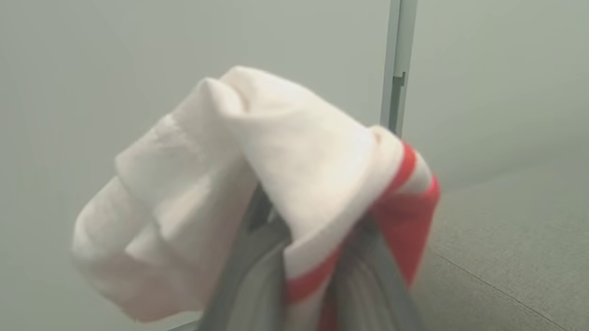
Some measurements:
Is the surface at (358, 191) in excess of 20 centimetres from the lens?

Nope

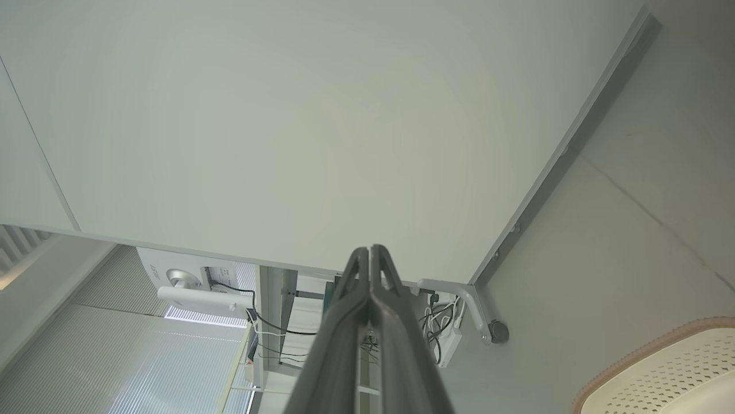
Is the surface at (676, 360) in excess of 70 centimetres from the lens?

Nope

